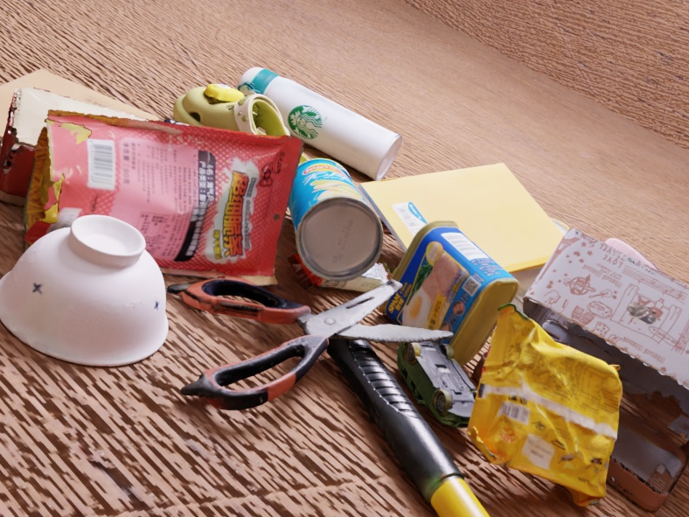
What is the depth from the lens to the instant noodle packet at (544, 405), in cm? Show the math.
Opposite edges: (479, 372), (616, 439)
Physical size across the view ≈ 10.8 cm
Apparent size = sqrt((616 - 479)^2 + (439 - 372)^2) = 153 px
Focal length ≈ 800 px
Distance from the camera = focal length * physical size / apparent size = 800 * 10.8 / 153 = 56.5 cm
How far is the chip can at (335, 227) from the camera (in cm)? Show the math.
Opposite edges: (335, 161), (335, 282)
Physical size across the view ≈ 11.0 cm
Apparent size = 282 - 161 = 121 px
Distance from the camera = focal length * physical size / apparent size = 800 * 11.0 / 121 = 72.7 cm
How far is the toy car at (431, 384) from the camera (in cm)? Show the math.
Opposite edges: (411, 343), (465, 427)
Physical size across the view ≈ 7.7 cm
Apparent size = sqrt((465 - 411)^2 + (427 - 343)^2) = 100 px
Distance from the camera = focal length * physical size / apparent size = 800 * 7.7 / 100 = 61.6 cm
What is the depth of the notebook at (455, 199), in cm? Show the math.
Opposite edges: (362, 183), (561, 235)
Physical size across the view ≈ 21.5 cm
Apparent size = sqrt((561 - 362)^2 + (235 - 183)^2) = 206 px
Distance from the camera = focal length * physical size / apparent size = 800 * 21.5 / 206 = 83.5 cm
